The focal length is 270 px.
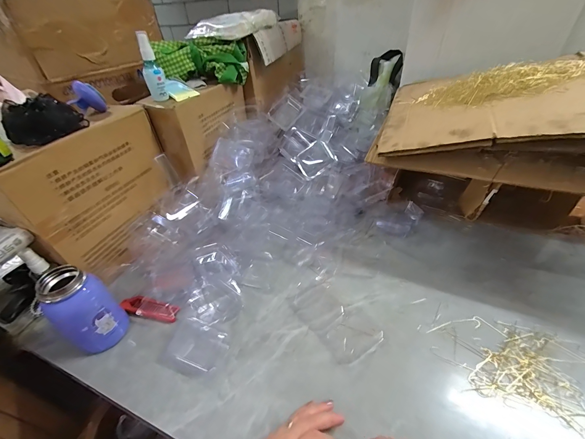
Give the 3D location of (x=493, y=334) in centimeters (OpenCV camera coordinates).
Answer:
(31.7, 18.2, 42.1)

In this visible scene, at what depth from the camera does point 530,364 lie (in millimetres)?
383

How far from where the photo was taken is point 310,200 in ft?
2.20

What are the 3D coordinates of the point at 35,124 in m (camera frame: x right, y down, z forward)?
(-0.411, -0.152, 0.427)

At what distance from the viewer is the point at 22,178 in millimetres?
388

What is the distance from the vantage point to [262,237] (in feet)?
1.90

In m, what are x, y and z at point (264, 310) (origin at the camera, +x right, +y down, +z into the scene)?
(-0.051, 0.163, 0.478)

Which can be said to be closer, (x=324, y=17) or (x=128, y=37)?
(x=128, y=37)

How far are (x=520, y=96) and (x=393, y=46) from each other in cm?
51.6

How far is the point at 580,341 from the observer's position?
40.6 centimetres

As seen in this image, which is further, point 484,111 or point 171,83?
point 171,83

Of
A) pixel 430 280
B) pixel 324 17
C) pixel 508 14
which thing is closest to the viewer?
pixel 430 280

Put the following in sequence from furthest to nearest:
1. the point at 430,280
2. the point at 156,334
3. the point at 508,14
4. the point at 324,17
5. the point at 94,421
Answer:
the point at 324,17, the point at 508,14, the point at 94,421, the point at 430,280, the point at 156,334

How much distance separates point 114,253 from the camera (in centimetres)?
54.6

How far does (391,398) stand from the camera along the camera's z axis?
0.36m

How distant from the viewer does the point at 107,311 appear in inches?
15.99

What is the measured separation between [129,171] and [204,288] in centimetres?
28.5

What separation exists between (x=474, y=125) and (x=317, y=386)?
0.48 metres

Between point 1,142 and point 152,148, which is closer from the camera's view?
point 1,142

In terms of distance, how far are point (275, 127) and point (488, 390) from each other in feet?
2.18

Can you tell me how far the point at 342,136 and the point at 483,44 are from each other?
43.0cm

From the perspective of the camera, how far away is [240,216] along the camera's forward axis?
590 millimetres

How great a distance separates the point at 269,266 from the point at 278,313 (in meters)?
0.11
